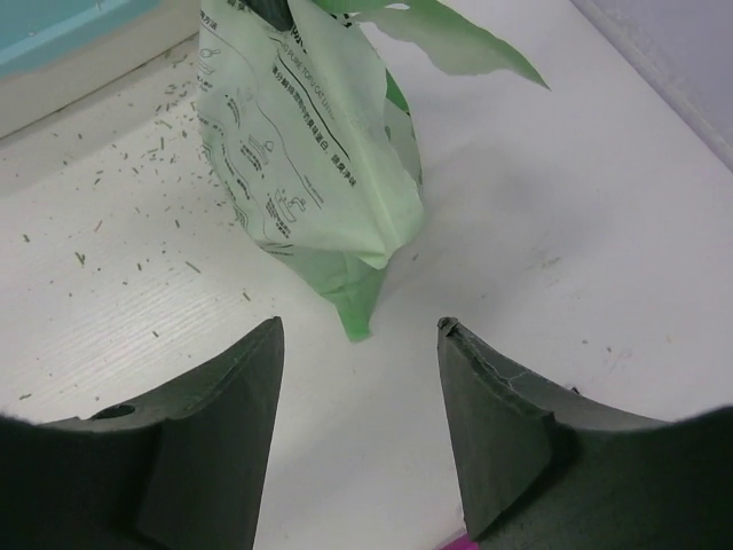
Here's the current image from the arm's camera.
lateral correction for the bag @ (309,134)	Left.
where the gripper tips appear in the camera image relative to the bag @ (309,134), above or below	Below.
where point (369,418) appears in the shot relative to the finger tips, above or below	Below.
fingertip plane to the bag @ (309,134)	6 inches.
